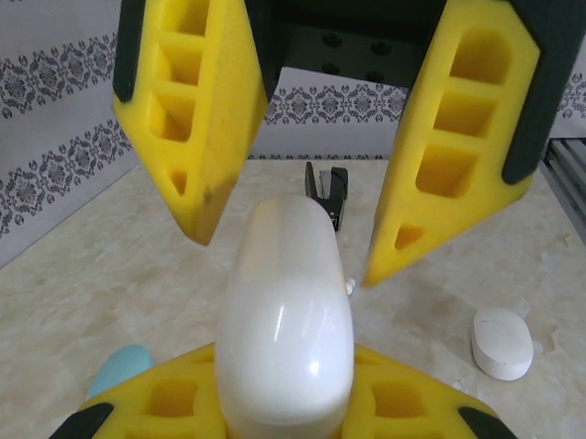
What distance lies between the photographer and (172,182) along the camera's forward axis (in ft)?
0.295

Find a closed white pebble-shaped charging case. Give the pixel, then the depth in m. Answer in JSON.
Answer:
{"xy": [282, 318], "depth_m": 0.055}

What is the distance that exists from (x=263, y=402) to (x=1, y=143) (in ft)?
2.002

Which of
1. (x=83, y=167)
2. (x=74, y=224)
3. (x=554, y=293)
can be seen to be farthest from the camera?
(x=83, y=167)

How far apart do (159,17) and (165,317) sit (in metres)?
0.361

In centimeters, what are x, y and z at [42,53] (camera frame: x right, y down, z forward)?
(-36.9, -24.5, 55.8)

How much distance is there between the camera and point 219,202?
10.5 cm

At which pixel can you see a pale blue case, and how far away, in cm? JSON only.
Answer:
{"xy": [118, 366], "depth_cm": 31.9}

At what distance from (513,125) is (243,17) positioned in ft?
0.217

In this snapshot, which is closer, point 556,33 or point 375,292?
point 556,33

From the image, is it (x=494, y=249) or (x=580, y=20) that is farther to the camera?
(x=494, y=249)

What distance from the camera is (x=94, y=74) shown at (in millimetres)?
656

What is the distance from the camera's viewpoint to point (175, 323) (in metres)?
0.391

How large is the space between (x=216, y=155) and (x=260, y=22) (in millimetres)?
44

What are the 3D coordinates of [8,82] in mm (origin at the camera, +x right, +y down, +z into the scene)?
(-384, -185, 510)

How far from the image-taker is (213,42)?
3.33 inches

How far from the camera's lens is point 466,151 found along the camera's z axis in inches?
3.10

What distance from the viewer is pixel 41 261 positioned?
1.679ft

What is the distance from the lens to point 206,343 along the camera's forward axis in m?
0.364
